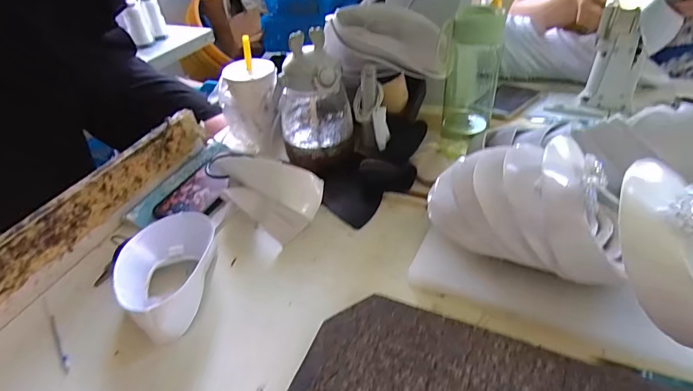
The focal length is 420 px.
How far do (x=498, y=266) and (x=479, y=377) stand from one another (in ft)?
0.419

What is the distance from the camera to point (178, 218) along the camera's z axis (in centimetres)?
54.9

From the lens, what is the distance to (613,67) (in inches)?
26.24

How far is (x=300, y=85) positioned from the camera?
57.8 cm

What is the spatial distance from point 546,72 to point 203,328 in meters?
0.752

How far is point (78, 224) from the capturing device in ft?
1.788

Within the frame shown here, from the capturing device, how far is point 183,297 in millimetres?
451

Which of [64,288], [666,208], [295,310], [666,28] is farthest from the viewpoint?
[666,28]

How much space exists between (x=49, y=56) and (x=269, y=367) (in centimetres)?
66.5

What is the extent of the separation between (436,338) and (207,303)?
26.4cm

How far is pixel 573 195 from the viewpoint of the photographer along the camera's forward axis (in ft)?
1.260

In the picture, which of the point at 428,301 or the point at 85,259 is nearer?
the point at 428,301

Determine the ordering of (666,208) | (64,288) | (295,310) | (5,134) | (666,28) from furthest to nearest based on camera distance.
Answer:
(5,134)
(666,28)
(64,288)
(295,310)
(666,208)

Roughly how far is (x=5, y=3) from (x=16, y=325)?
1.564ft

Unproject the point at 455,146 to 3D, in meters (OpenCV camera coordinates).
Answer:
(0.177, -0.080, 0.676)

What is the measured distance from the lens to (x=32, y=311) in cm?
50.3

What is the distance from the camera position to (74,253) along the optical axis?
1.804 ft

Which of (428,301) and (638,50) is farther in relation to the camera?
(638,50)

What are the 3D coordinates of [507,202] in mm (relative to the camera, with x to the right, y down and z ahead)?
(160, 7, 415)

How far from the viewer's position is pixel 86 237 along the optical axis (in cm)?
56.0

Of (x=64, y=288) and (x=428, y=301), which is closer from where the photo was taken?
(x=428, y=301)

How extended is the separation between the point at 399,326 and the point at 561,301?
6.62 inches

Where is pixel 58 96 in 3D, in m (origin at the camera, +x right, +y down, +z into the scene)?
(-0.530, -0.182, 0.768)
